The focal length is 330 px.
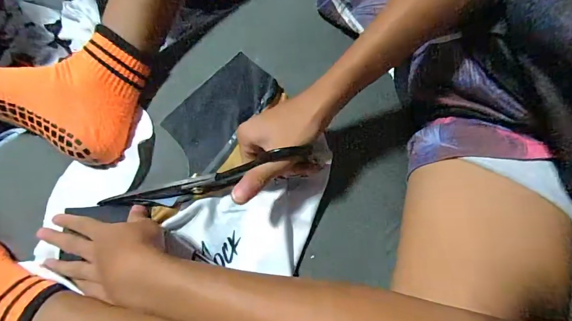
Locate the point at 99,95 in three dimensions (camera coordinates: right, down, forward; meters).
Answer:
(-0.201, -0.070, 0.359)

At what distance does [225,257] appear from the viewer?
355 millimetres

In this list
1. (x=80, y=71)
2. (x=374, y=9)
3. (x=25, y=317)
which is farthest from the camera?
(x=374, y=9)

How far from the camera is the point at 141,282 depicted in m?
0.235

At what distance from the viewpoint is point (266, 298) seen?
22.8cm

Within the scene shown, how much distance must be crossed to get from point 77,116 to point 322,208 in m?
0.284

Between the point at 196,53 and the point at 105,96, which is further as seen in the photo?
the point at 196,53

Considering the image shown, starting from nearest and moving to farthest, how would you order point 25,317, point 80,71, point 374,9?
point 25,317 < point 80,71 < point 374,9

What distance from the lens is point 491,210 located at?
0.326 metres

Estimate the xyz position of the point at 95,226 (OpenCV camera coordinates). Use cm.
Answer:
(-19.3, 6.7, 33.8)

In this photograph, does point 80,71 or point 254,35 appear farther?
point 254,35

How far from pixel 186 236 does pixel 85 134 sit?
0.152m

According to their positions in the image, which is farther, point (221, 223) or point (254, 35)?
point (254, 35)

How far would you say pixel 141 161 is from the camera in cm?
37.2

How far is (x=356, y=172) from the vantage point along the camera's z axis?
0.397 metres

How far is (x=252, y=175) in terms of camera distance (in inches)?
11.89

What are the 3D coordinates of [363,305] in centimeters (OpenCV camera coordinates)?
(5.1, 9.6, 22.2)

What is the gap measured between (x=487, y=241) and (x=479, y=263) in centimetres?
2.3

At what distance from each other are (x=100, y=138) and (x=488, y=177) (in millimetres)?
404

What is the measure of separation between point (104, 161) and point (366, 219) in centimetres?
30.0

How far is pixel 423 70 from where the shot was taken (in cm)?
37.2

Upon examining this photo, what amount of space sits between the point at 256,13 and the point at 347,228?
297mm

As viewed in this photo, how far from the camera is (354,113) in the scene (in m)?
0.400
